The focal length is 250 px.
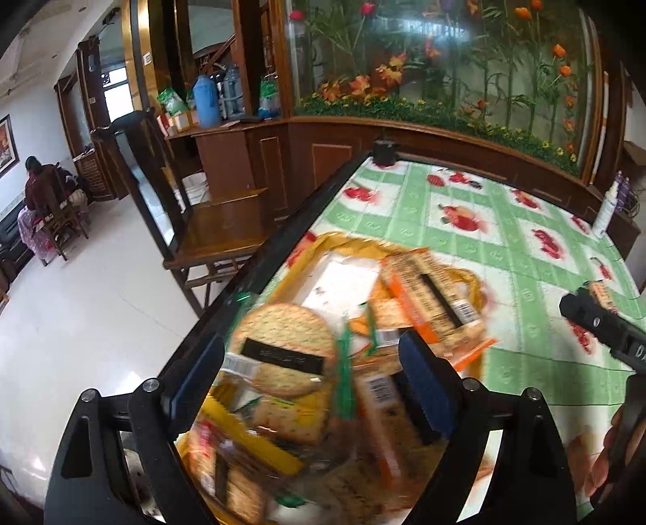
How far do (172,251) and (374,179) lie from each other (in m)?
0.717

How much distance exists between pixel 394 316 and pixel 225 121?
1598 millimetres

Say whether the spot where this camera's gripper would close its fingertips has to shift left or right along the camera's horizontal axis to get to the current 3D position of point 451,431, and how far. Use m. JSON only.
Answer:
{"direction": "right", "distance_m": 0.042}

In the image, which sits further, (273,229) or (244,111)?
(244,111)

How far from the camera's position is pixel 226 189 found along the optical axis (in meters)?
1.519

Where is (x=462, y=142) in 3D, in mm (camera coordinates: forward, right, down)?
(943, 744, -600)

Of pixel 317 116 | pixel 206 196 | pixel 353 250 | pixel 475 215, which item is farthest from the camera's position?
pixel 206 196

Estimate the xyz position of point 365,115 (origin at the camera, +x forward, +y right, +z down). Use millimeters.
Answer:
(1096, 284, -769)

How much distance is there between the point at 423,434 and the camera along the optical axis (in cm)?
10.8

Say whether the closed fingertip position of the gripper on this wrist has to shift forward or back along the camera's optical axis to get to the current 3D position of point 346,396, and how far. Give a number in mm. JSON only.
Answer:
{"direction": "forward", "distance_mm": 20}

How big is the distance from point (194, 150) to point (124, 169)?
1.412m

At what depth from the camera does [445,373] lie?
0.245 ft

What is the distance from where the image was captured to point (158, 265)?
1523 mm

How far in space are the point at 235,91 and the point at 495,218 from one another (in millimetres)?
1502

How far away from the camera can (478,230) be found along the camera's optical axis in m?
0.348

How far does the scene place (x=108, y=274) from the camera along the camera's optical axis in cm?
151.0

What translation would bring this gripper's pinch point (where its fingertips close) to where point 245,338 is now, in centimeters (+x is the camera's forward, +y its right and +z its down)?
(3.7, -4.6, 1.7)

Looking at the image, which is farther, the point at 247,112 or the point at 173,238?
the point at 247,112

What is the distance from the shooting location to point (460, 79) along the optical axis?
2.608 feet

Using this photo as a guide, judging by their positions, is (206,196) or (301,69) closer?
(301,69)

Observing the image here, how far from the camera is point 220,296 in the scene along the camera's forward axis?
0.297m

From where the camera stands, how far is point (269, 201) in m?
1.055

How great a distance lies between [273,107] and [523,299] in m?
1.456

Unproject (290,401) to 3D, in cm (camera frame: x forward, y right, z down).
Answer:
(14.9, -1.3, 9.1)

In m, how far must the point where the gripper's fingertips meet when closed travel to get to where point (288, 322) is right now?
0.053

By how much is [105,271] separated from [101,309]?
44.3 centimetres

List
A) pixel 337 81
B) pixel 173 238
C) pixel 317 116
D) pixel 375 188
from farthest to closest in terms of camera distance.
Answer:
pixel 317 116 > pixel 337 81 > pixel 173 238 > pixel 375 188
